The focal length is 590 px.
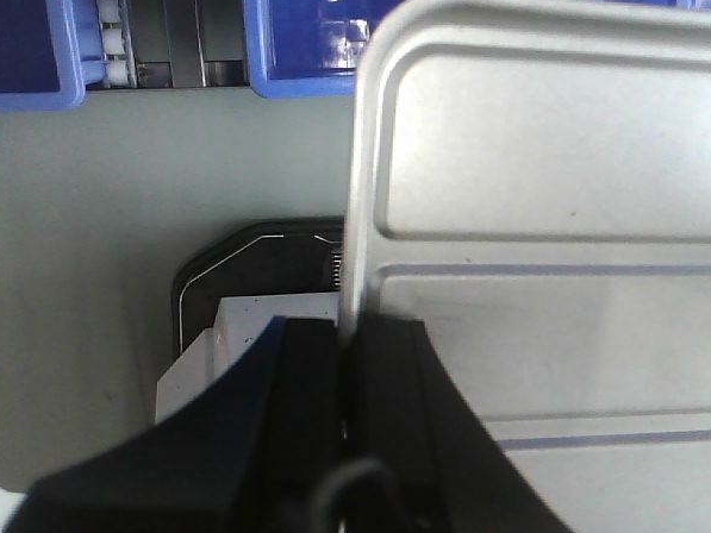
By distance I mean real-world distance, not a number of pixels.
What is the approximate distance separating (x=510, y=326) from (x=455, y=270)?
0.067ft

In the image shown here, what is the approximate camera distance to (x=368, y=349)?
106 millimetres

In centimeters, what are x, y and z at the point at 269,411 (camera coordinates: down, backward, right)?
(2.1, -8.8, -1.3)

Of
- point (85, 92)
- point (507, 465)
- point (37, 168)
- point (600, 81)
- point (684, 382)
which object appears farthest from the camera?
point (37, 168)

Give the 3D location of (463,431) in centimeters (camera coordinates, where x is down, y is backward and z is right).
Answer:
(2.3, -8.5, 1.5)

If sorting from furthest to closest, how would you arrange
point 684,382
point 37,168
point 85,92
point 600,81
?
point 37,168 > point 85,92 > point 684,382 > point 600,81

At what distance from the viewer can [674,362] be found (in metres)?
0.158

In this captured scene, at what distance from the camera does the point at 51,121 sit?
1.011 m

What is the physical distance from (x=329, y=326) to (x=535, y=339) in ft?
0.183

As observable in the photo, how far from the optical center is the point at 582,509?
0.173m

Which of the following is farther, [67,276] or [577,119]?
[67,276]

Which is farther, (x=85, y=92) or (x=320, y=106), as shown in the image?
(x=320, y=106)

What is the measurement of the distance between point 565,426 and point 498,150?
0.077m

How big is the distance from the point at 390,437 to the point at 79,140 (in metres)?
0.940

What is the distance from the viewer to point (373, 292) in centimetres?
13.2

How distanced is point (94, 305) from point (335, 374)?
37.48 inches

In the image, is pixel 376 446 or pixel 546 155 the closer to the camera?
pixel 376 446

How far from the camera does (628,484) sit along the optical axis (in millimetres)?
173

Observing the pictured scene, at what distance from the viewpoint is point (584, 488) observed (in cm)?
16.8

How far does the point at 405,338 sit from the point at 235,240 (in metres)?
0.864

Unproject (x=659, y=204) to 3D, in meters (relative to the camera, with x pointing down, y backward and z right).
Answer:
(-0.015, -0.139, 0.070)

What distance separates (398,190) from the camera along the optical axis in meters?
0.125

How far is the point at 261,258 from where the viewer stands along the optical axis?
1.023 metres
